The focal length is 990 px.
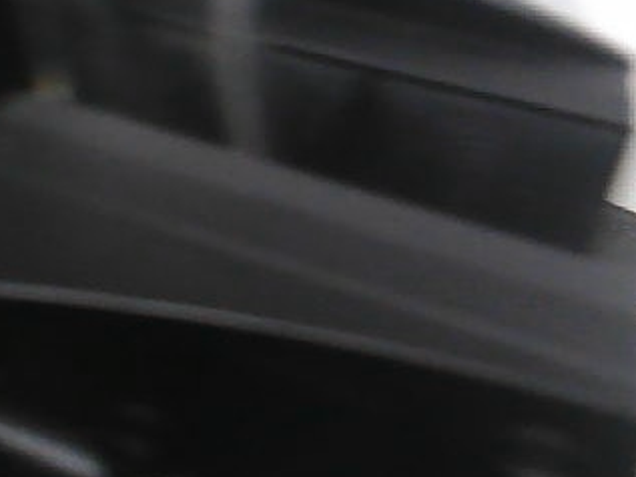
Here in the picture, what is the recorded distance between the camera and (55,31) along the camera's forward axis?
0.100 meters

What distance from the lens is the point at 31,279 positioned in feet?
0.198

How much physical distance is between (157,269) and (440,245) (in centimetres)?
2.1

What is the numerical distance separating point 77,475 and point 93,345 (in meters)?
0.011

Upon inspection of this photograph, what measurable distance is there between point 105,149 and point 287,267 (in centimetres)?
1.7

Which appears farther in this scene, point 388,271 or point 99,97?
point 99,97

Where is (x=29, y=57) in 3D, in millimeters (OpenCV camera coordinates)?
(-36, -22, 119)

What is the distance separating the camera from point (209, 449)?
67 mm

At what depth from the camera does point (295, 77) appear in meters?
0.111

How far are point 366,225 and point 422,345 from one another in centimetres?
1.2

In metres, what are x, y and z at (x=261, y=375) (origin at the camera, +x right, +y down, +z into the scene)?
(-0.004, 0.009, 0.064)

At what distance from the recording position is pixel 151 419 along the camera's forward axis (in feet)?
0.216

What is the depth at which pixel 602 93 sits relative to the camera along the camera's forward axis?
0.111 m

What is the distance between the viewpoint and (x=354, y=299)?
66mm

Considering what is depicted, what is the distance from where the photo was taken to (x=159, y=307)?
0.200 ft

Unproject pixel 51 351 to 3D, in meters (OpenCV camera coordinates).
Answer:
(-0.017, 0.007, 0.062)

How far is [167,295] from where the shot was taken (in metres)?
0.062

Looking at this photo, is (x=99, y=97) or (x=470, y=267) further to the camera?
(x=99, y=97)

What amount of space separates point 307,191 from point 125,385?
0.066 ft

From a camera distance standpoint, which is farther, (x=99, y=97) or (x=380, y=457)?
(x=99, y=97)
